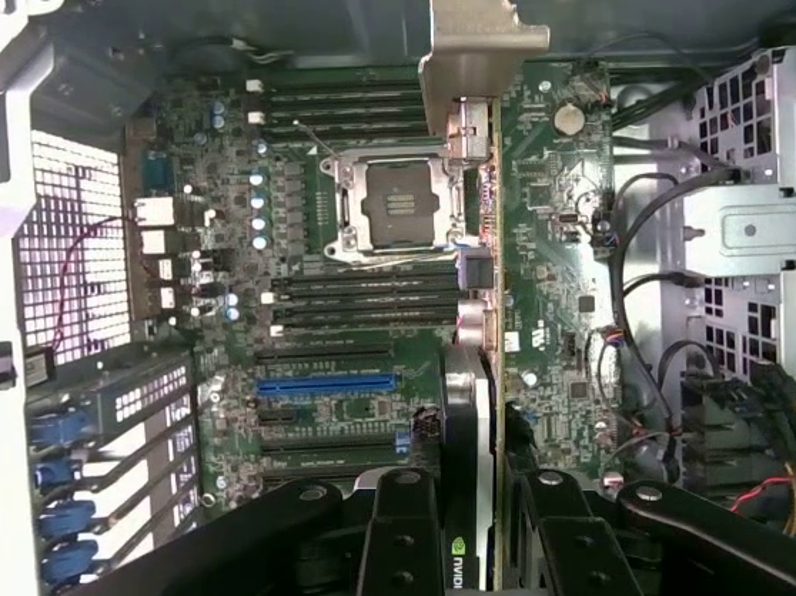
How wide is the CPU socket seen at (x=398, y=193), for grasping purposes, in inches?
Somewhere near 3.2 inches.
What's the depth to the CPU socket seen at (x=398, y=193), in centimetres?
It's about 36.8 centimetres away.
